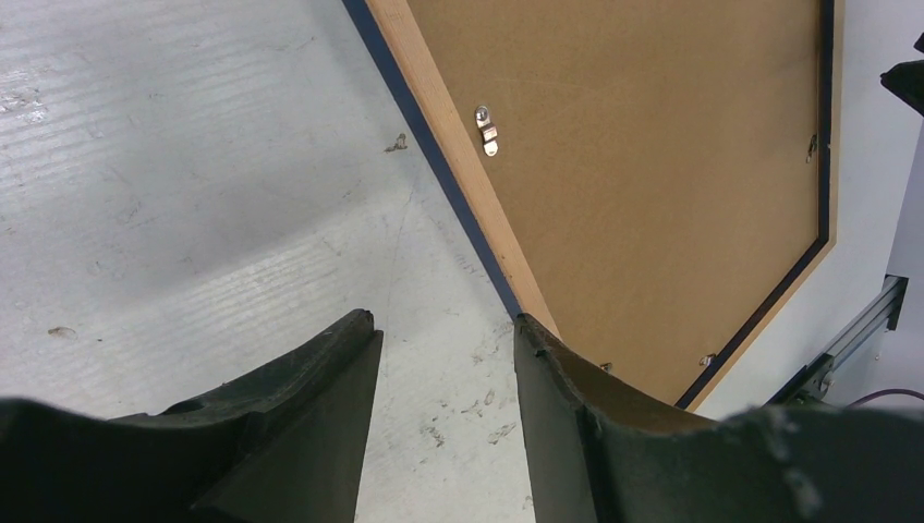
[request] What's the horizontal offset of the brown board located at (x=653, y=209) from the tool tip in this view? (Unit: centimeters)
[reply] right 12.7 cm
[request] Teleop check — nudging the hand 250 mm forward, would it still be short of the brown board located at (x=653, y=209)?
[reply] no
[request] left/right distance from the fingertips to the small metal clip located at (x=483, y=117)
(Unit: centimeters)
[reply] right 1.5 cm
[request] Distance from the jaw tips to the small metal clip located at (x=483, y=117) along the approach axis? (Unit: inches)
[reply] 4.1 in
